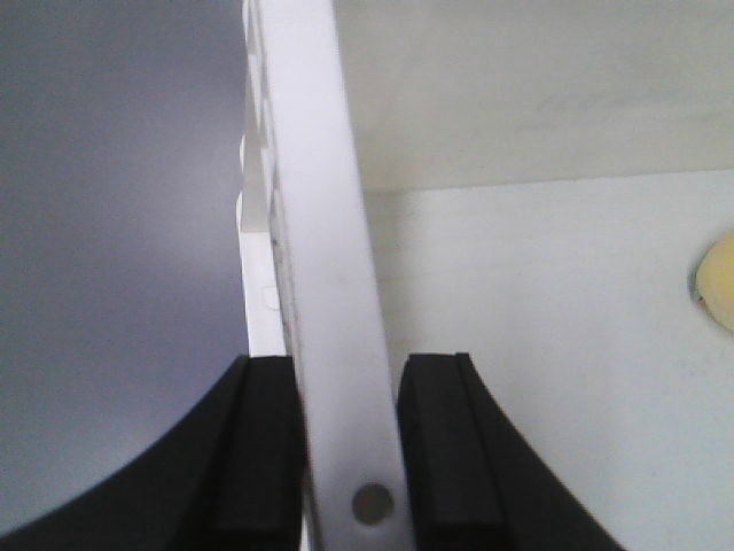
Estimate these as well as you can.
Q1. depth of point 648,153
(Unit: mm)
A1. 349 millimetres.

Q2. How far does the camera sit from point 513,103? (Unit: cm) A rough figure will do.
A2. 26 centimetres.

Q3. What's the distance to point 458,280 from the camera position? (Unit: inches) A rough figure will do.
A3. 14 inches.

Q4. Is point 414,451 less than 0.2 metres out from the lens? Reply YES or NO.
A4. YES.

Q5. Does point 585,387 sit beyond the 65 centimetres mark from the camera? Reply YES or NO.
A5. NO.

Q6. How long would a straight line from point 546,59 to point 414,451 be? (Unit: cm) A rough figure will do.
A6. 18 centimetres.

